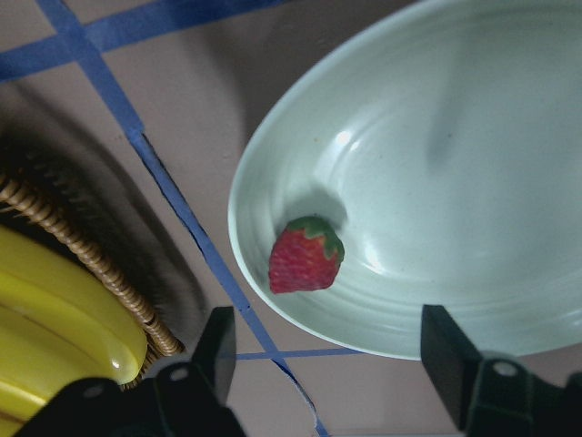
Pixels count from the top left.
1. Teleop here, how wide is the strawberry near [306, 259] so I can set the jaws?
1.3 in.
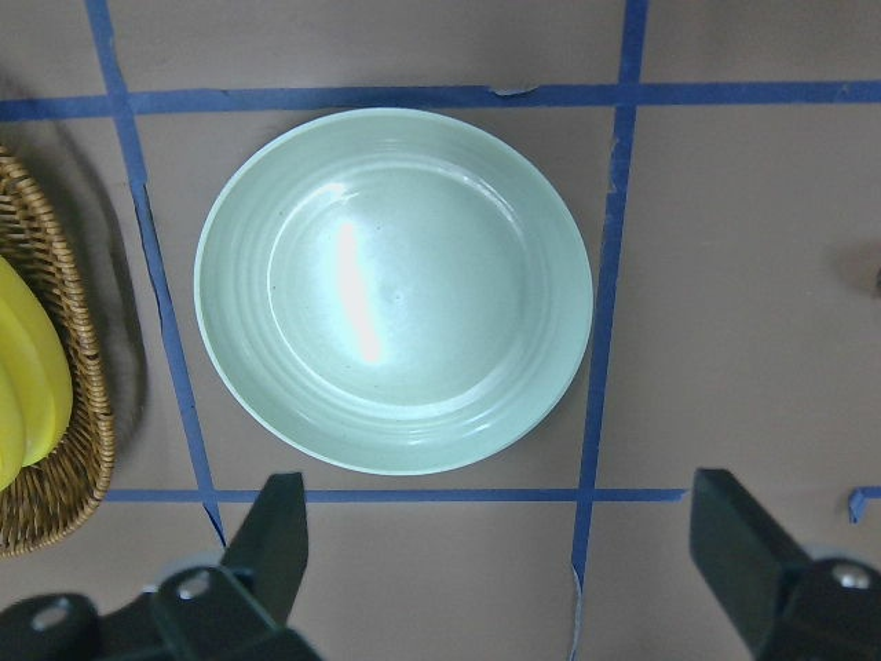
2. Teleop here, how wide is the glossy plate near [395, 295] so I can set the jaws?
7.6 in.
